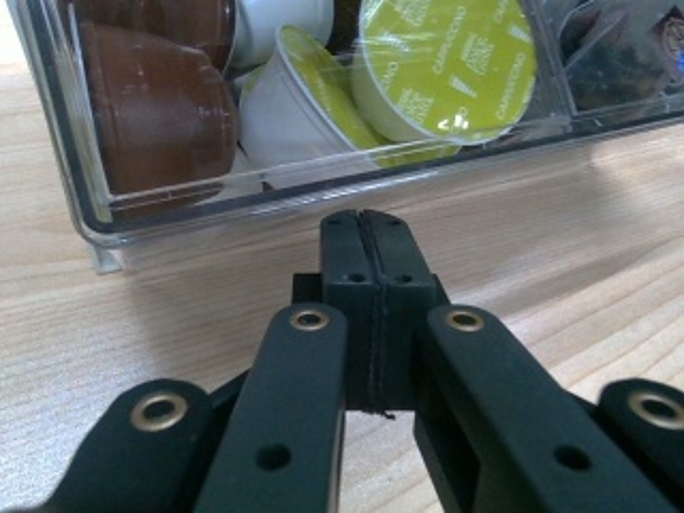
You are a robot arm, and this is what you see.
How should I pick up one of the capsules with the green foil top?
Grip it gently by its rim or sides so you don't puncture the foil.
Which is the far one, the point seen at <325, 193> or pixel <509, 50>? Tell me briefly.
pixel <509, 50>
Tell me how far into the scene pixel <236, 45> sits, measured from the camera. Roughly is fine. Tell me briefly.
About 14 centimeters.
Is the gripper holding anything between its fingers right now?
No, its fingers are closed and empty
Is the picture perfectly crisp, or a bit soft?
A bit soft and grainy
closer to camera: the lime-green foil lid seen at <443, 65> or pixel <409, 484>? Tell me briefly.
The lime-green foil lid seen at <443, 65>, it seems.
